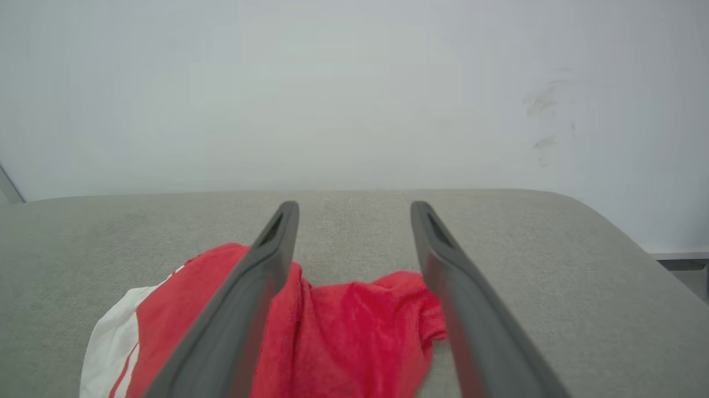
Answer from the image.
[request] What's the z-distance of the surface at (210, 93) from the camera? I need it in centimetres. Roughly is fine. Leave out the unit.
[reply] 59
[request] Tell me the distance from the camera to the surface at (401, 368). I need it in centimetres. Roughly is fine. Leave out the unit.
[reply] 19
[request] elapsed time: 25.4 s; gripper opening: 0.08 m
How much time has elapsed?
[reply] The elapsed time is 25.4 s.
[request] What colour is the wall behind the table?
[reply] The wall is white.
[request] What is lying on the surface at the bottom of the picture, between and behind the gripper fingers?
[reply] A crumpled piece of fabric
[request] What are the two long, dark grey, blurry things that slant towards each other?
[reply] The gripper's fingers
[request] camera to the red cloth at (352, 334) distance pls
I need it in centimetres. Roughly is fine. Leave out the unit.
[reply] 22
